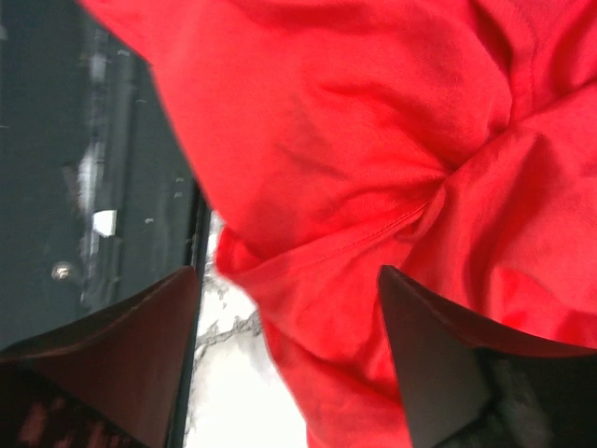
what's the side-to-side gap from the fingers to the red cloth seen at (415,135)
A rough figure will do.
That's 5 centimeters to the right.
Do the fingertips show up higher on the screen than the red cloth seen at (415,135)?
No.
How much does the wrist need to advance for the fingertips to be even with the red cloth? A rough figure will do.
Around 4 centimeters to go.
